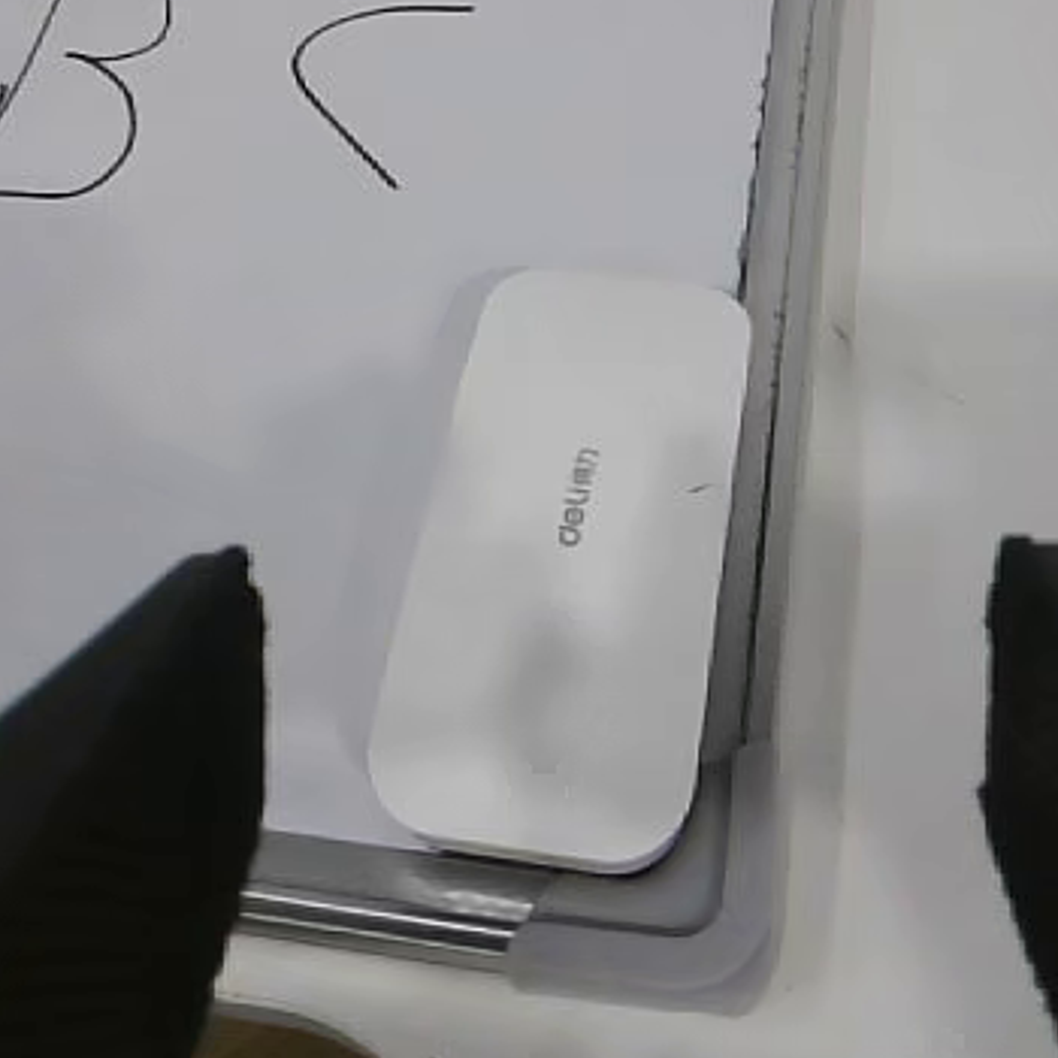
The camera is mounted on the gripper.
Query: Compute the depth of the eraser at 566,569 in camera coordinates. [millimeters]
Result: 295 mm.
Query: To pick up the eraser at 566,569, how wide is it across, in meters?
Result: 0.061 m.
